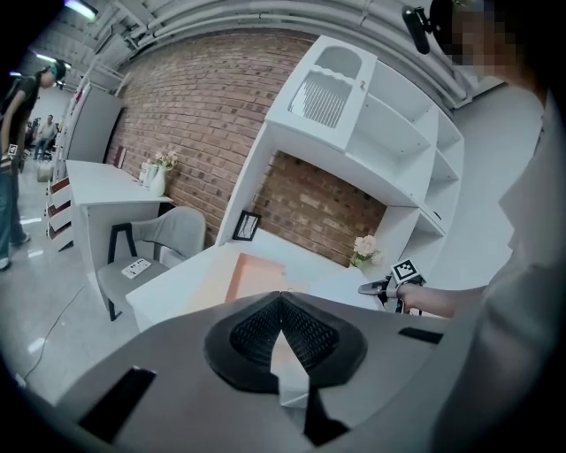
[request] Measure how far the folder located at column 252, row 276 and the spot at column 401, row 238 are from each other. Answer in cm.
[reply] ~64.3 cm.
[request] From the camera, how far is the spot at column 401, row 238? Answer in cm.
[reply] ~46.8 cm.
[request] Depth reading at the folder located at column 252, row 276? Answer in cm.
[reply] ~43.4 cm.
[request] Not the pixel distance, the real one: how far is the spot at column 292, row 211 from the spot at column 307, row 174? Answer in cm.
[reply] ~23.4 cm.
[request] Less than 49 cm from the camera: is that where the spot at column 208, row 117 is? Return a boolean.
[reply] False
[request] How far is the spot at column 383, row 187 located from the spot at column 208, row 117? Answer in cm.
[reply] ~114.4 cm.
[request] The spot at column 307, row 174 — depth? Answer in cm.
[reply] ~73.3 cm.
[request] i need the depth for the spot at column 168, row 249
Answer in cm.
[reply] ~84.2 cm.
